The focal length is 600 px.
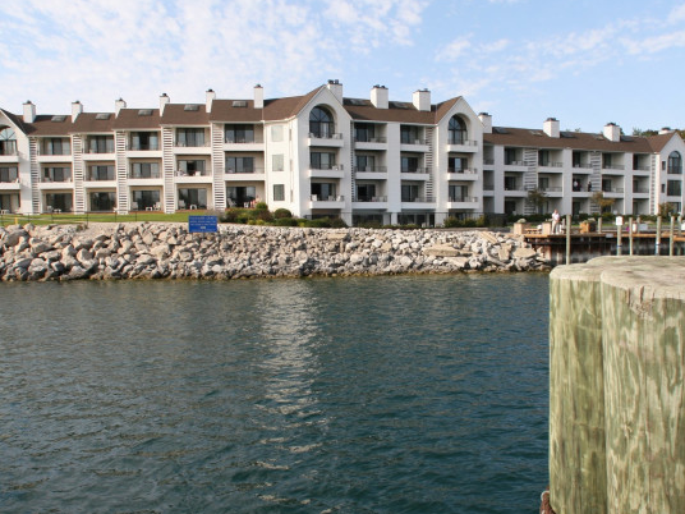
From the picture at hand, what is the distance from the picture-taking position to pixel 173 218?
180 ft

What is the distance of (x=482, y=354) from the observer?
57.0 feet

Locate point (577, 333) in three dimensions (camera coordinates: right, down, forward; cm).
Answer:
(111, 36, 279)

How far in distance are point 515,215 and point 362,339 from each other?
52.7 metres

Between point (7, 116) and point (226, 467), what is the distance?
69.0 meters

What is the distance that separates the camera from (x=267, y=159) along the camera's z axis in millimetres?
61716

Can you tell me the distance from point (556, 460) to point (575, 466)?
120mm

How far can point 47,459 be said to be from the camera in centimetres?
1041

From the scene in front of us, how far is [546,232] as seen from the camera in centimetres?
4763

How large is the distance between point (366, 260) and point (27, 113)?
48.9 metres

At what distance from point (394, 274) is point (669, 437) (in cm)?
4028

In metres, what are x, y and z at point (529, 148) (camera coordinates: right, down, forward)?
(21.81, -12.54, 69.71)

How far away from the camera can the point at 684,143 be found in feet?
251

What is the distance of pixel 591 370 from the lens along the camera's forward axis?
2781 mm

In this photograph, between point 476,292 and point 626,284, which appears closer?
point 626,284

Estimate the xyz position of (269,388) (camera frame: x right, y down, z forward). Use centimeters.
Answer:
(-177, 317, 1442)

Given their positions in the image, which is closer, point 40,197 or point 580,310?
point 580,310

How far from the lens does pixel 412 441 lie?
10877mm

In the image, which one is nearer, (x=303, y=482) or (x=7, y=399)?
(x=303, y=482)

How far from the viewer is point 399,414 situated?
12315mm

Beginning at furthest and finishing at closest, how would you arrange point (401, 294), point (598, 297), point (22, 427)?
point (401, 294) → point (22, 427) → point (598, 297)

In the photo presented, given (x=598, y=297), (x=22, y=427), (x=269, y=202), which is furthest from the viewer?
(x=269, y=202)

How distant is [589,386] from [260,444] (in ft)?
29.5
